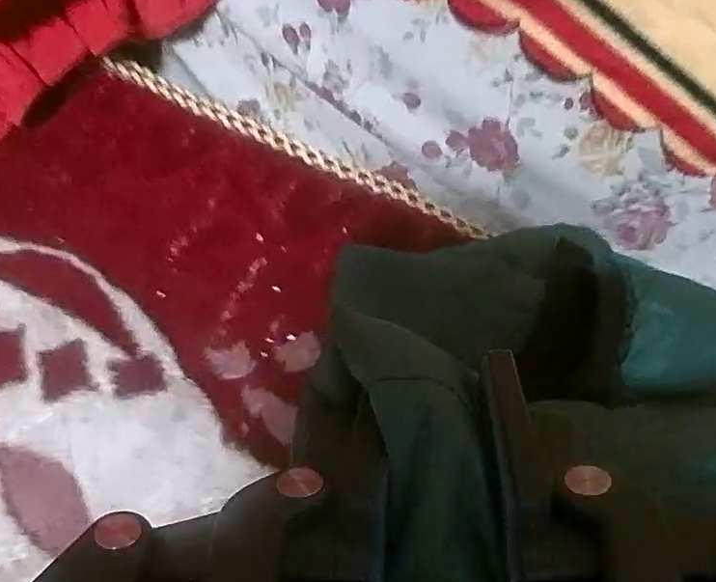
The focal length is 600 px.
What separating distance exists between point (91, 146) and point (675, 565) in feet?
0.868

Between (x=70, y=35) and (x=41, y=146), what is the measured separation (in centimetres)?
5.2

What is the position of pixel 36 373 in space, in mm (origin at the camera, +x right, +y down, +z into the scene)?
(-125, 34, 206)

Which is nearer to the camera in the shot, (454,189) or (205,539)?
(205,539)

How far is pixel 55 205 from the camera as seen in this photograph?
0.239m

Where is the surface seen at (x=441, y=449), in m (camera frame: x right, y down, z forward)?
(0.014, 0.028, 0.101)

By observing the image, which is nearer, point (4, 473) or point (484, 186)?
point (4, 473)

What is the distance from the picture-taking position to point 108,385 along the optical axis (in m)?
0.207

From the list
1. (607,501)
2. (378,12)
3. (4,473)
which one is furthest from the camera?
(378,12)

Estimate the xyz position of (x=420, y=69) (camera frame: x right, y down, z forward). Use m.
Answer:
(0.025, -0.092, 0.236)

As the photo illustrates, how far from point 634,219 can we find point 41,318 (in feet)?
0.834

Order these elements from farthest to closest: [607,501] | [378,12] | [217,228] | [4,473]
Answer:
[217,228] → [378,12] → [4,473] → [607,501]

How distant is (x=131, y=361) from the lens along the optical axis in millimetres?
215

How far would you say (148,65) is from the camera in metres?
0.257

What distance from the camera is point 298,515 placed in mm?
80

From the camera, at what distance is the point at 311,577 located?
0.073 metres

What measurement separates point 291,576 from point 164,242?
0.194 m

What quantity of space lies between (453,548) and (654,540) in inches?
1.35

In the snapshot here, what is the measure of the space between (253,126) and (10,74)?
119 millimetres

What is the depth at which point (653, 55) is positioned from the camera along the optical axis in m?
0.201

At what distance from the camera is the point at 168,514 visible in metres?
0.184

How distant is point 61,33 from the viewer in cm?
22.8

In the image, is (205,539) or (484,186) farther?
(484,186)
